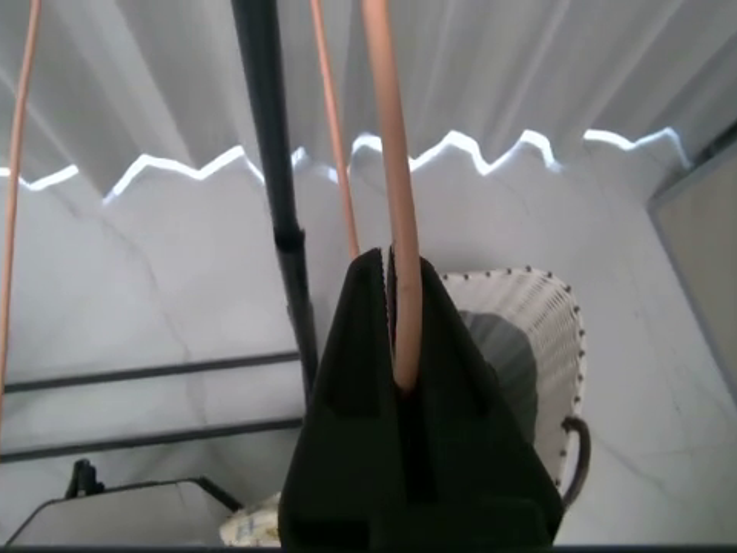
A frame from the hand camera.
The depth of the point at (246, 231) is 48 in.
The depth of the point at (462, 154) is 53 in.
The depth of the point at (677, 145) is 56 in.
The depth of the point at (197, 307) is 45 in.
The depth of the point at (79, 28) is 33 in.
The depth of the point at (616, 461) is 43 in.
